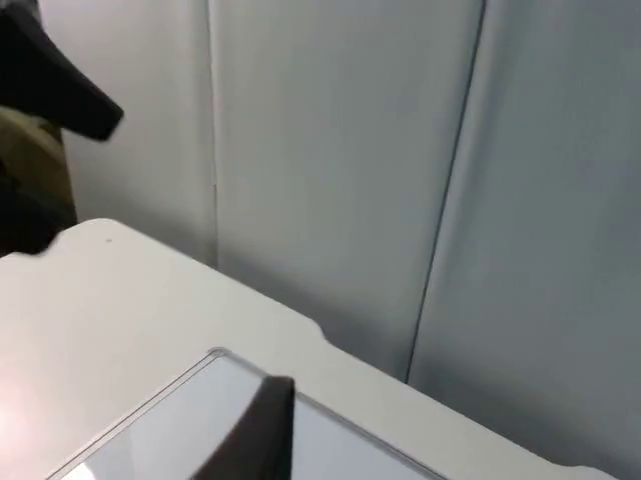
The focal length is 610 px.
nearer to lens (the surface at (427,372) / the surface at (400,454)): The surface at (400,454).
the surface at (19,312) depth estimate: 0.879 meters.
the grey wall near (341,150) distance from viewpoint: 0.816 meters.
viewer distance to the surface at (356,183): 0.825 meters.
